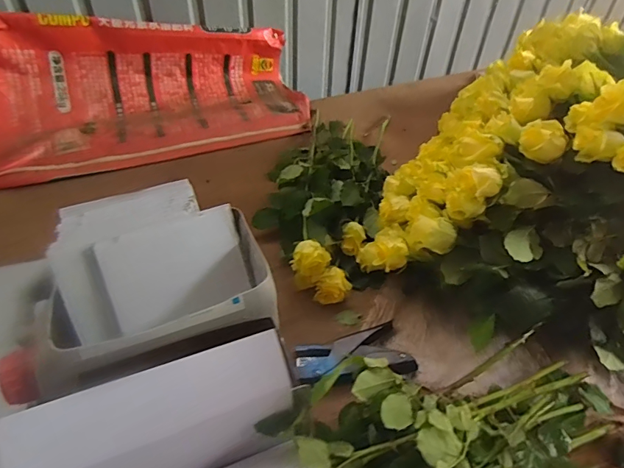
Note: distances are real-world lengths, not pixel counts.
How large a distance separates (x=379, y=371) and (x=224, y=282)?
0.215m

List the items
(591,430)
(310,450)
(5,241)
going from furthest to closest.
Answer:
1. (5,241)
2. (591,430)
3. (310,450)

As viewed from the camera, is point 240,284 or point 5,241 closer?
point 240,284

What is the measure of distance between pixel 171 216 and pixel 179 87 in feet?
2.051

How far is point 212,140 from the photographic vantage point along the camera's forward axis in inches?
35.42

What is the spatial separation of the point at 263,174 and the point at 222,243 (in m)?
0.328

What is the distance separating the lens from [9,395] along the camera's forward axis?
1.509 ft

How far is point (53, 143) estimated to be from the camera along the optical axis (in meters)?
0.868

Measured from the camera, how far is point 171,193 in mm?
561

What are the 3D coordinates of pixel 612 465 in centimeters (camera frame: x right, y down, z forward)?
(34.8, 26.7, 50.2)

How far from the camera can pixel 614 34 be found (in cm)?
56.7

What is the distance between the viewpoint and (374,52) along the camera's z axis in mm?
1236

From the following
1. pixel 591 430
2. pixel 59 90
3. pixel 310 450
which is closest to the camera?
pixel 310 450

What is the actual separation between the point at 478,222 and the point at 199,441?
41.0cm

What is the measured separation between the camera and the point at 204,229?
0.544 meters

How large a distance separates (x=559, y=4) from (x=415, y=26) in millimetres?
570

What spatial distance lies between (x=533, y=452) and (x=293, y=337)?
1.000 feet

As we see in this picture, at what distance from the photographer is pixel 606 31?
0.567m

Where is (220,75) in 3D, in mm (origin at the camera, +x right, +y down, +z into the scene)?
(-225, -393, 1070)

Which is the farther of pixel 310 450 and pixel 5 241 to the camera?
pixel 5 241

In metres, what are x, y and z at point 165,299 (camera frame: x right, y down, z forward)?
(-0.167, 0.075, 0.515)

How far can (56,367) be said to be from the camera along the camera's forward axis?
444 millimetres
